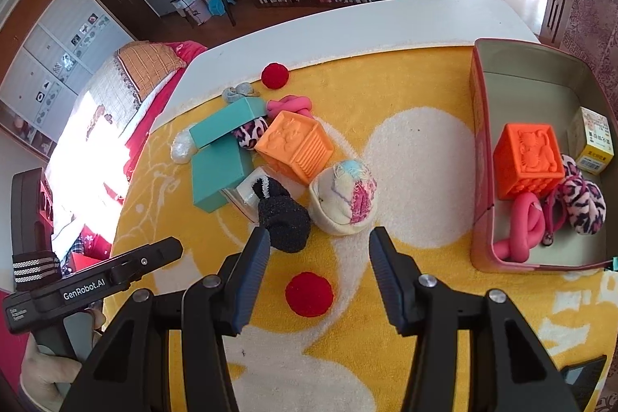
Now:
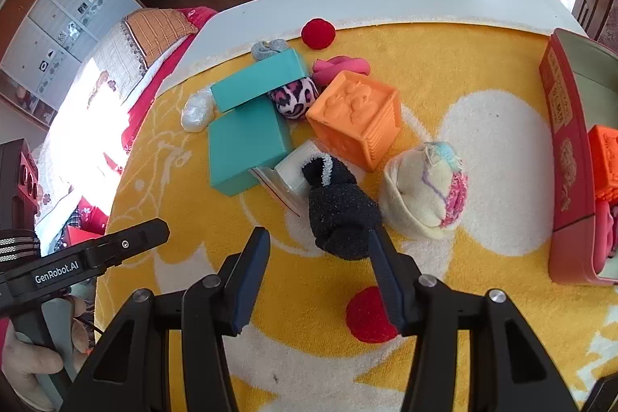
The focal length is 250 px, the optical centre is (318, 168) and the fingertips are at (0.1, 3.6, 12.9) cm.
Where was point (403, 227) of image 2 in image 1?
[322, 226]
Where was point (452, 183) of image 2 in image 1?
[354, 190]
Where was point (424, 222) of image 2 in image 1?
[336, 220]
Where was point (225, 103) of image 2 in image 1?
[200, 141]
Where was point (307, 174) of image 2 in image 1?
[256, 190]
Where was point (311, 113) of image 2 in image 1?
[257, 146]
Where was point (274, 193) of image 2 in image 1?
[237, 207]
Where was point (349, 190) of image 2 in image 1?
[281, 200]
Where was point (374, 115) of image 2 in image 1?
[300, 144]
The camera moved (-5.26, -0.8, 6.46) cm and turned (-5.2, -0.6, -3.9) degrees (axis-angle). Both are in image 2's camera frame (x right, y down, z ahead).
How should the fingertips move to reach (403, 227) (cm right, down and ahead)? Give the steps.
In image 1: (322, 226)
Lens distortion: small
Without the rotation = (322, 226) rotated by (5.2, 0.6, 3.9) degrees = (321, 203)
Shift in x = 321 - 403 = -82 px
Pixels from centre = 321 - 318 = 3 px
Depth = (focal length · move right - pixels from centre · move ahead) / shift = (250 · (-5.26) - 3 · 6.46) / (-82) = (-1315 - 19.38) / (-82) = -1334.38 / (-82) = 16.3 cm
Right of the camera ≈ 5.9 cm
Down from the camera ≈ 4.1 cm
From the fingertips = (right, down, depth) - fingertips = (5.9, 4.1, 16.3) - (0.1, 3.6, 12.9) = (5.8, 0.5, 3.4) cm
If I closed now, would that point be between the fingertips? no
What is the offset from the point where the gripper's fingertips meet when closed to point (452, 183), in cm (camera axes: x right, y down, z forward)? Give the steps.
In image 1: (354, 190)
Lens distortion: too large to triangulate
Depth by eye ≈ 14.0 cm
Right of the camera ≈ 8.4 cm
Down from the camera ≈ 0.9 cm
From the fingertips = (right, down, depth) - fingertips = (8.4, 0.9, 14.0) - (0.1, 3.6, 12.9) = (8.3, -2.7, 1.1) cm
If I closed now, would that point be between the fingertips? no
